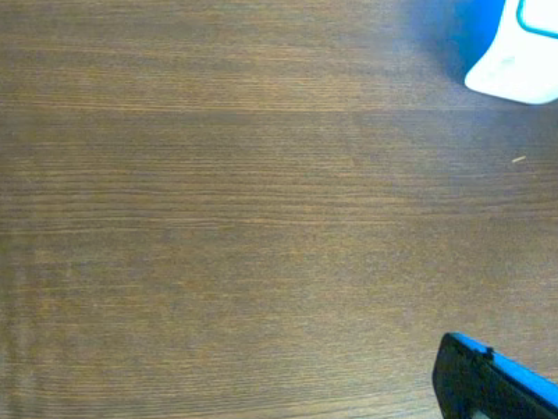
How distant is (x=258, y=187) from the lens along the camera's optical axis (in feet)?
1.276

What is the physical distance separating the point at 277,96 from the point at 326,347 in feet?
0.722

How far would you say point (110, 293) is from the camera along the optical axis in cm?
34.3

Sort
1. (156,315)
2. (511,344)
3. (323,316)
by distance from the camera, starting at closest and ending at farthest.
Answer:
(156,315)
(323,316)
(511,344)

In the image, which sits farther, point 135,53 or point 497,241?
point 497,241

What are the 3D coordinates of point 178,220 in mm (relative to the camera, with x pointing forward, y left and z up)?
(368, 84, -9)

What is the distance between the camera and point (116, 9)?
1.316ft

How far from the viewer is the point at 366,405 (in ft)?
1.198

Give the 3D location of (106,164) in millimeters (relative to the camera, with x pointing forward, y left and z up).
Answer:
(366, 146, 38)

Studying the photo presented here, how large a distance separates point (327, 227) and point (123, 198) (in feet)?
0.571

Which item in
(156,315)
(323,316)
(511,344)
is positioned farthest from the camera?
(511,344)

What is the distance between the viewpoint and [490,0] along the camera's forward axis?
0.442 m

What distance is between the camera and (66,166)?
0.358 meters

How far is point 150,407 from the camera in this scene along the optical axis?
33.1 centimetres

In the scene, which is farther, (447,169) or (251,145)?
(447,169)

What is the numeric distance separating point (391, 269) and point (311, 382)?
0.376ft

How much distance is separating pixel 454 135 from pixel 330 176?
12.7 centimetres

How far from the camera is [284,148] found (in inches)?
15.85

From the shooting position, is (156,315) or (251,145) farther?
(251,145)

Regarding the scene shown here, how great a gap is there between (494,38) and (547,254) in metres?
0.193

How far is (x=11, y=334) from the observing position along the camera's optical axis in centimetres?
32.0

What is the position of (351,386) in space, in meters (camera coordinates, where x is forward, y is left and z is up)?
(0.367, -0.055, -0.138)

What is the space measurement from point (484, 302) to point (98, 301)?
12.58 inches
